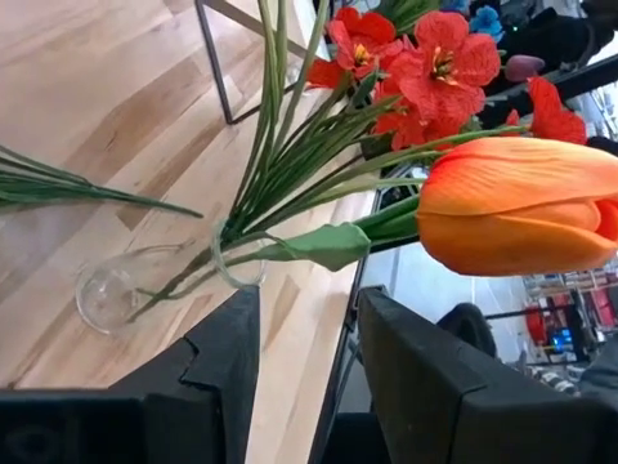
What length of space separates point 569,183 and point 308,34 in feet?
1.239

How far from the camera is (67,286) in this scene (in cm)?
29.5

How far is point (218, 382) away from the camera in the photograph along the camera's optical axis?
60 mm

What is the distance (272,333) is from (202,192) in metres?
0.176

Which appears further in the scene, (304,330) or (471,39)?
(304,330)

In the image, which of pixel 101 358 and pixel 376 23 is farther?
pixel 101 358

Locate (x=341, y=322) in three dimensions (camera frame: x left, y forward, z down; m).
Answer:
(-0.046, 0.609, 0.131)

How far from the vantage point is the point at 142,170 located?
1.248 feet

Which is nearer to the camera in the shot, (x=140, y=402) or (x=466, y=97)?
(x=140, y=402)

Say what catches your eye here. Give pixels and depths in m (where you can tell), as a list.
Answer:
- glass vase (119, 291)
- orange tulip (531, 206): 0.083 m

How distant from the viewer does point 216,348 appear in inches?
2.74

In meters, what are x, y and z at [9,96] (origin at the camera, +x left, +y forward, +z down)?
(0.225, 0.295, -0.102)

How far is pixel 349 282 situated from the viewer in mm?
661

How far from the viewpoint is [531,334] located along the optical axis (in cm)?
408.2

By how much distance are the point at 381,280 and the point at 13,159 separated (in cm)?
283.8

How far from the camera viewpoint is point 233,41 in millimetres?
568

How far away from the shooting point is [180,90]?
1.486 ft

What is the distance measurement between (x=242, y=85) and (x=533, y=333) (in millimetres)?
4325
